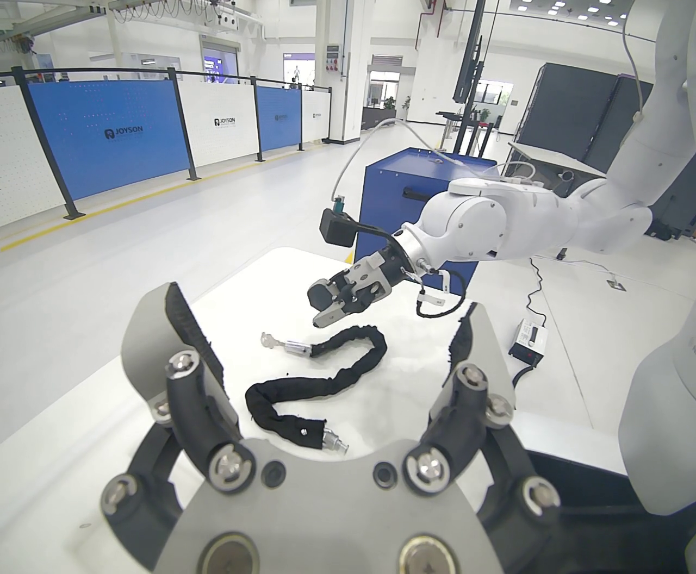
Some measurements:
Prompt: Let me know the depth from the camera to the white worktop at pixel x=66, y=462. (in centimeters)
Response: 25.8 centimeters

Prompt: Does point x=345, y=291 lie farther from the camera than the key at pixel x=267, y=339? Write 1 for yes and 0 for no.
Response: 0

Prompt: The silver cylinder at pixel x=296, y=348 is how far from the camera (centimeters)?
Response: 46.1 centimeters

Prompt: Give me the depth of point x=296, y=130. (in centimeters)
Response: 440.6 centimeters

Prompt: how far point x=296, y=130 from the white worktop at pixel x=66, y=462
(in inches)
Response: 201.0 inches

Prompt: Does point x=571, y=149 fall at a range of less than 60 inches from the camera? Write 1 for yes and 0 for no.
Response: 0

